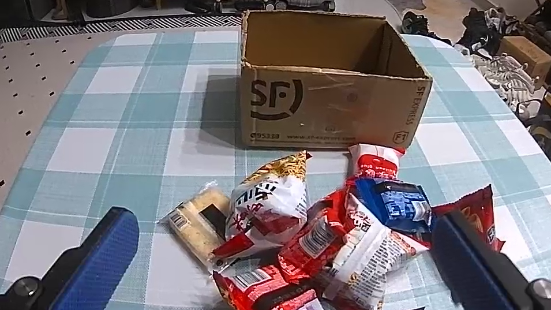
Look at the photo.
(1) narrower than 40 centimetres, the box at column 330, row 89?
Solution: yes
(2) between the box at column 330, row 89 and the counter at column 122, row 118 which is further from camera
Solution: the counter
